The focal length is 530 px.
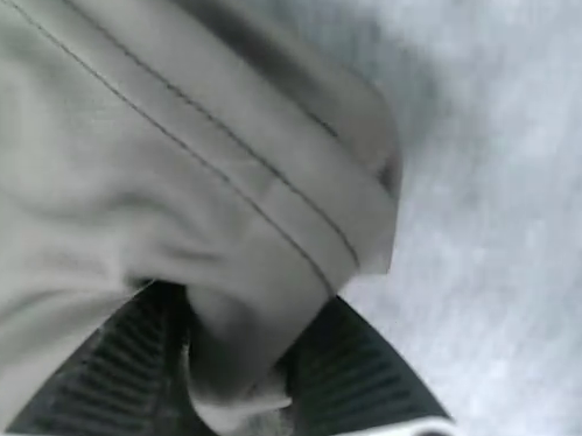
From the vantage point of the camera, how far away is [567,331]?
0.14 m

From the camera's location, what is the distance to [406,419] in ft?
0.28

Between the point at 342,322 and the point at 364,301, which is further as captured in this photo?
the point at 364,301

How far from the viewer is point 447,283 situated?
136mm

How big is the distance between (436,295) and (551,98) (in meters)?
0.05

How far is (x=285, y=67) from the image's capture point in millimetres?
110

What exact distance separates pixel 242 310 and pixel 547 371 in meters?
0.08

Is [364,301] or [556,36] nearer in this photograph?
[556,36]

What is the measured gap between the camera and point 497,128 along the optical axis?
0.12 metres

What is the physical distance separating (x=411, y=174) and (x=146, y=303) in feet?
0.22

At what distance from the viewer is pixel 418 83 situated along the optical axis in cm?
11.6

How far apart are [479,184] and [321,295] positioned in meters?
0.04

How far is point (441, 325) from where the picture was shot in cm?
14.2

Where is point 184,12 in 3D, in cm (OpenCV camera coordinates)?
(-2.2, -4.3, 10.9)

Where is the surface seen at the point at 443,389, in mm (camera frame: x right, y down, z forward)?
(42, 48, 150)

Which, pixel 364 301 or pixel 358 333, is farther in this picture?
pixel 364 301

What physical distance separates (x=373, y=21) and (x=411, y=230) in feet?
0.16

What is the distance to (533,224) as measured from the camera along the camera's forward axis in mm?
125

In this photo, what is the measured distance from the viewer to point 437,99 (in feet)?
0.38

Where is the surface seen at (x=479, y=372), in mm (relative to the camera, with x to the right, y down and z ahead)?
(51, 41, 145)
